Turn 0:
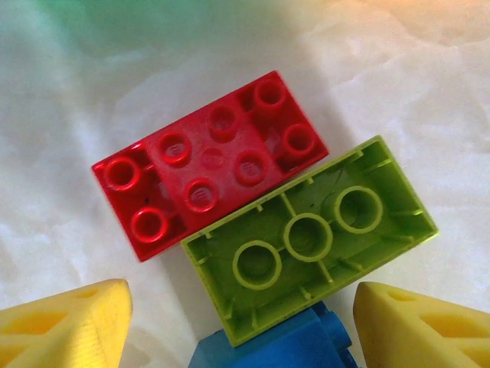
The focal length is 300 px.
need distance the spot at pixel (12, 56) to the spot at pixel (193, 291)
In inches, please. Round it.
I get 4 inches.
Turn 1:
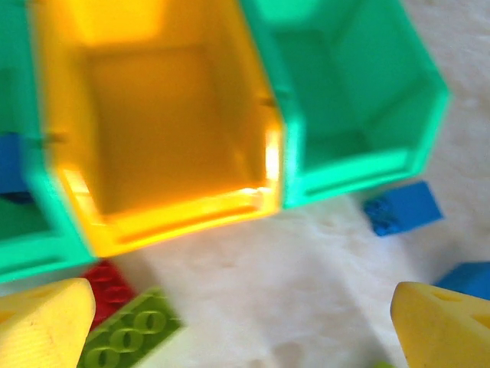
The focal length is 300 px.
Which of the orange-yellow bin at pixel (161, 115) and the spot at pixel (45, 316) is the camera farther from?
The orange-yellow bin at pixel (161, 115) lies farther out.
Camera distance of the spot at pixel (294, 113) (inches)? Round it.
It's roughly 7 inches from the lens.
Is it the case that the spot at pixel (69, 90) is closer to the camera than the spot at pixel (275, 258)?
yes
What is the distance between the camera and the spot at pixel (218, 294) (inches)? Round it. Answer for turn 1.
Looks like 8 inches.
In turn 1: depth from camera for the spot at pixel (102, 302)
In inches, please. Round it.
That's 7 inches.
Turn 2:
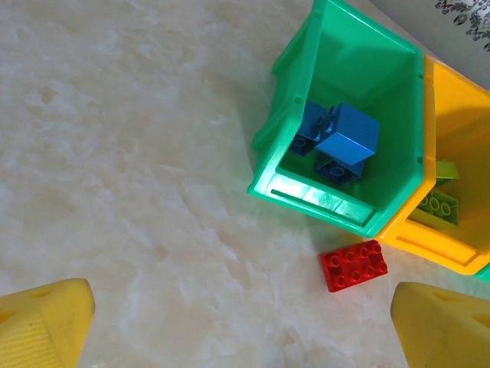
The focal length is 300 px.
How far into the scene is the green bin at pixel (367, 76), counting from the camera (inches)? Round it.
Looks like 12 inches.
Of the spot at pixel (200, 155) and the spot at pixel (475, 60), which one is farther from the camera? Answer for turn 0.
I'd go with the spot at pixel (475, 60).
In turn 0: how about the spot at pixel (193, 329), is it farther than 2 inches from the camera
yes
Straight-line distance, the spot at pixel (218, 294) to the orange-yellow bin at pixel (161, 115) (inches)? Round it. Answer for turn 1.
They're about 6 inches apart.
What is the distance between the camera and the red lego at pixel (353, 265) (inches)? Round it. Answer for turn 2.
Maybe 10 inches.
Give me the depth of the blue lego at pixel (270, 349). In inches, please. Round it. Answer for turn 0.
Roughly 3 inches from the viewpoint.
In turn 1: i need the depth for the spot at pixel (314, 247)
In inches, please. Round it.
9 inches, roughly.
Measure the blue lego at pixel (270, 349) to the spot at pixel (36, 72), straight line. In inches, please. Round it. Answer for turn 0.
5 inches
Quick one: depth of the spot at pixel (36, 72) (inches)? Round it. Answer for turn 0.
About 5 inches.
